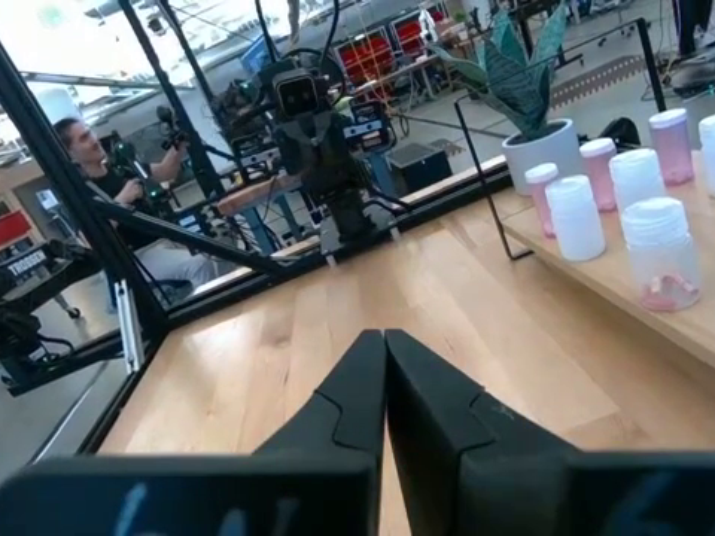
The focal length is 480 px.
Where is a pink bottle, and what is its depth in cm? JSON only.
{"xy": [669, 121], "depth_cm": 40.8}
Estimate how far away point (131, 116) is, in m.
4.16
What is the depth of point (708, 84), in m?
3.36
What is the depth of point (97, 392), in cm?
68.0
